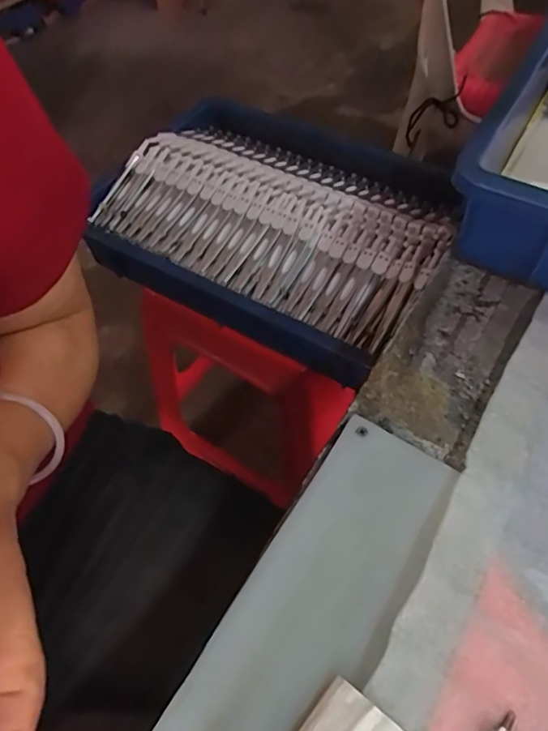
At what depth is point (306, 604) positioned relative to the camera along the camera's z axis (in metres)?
0.237

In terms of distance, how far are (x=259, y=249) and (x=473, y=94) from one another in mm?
599

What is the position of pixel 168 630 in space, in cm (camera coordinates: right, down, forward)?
(-7.0, 17.6, 35.0)

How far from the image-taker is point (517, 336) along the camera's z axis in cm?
33.8

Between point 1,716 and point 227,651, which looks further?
point 227,651

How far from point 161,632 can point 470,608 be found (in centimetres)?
21.0

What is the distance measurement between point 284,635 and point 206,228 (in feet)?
1.436

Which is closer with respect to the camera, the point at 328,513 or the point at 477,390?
the point at 328,513

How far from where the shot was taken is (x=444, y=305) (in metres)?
0.356

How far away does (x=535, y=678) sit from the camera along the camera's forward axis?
0.749ft

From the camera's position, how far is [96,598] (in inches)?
14.05

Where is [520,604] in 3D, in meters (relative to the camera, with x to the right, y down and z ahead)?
(0.114, 0.111, 0.244)

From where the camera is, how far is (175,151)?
24.74 inches

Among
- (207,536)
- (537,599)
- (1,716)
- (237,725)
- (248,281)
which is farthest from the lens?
(248,281)

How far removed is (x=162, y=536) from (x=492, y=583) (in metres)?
0.218

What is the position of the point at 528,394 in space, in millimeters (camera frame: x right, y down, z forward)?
(147, 17, 305)

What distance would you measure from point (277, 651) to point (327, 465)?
0.093 m

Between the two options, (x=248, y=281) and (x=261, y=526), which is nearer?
(x=261, y=526)

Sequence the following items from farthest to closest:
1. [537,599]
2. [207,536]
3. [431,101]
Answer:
[431,101] → [207,536] → [537,599]

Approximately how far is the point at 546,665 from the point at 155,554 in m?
0.240

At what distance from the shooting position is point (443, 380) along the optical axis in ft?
1.057

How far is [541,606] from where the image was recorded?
245 millimetres

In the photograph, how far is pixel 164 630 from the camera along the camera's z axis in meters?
0.351
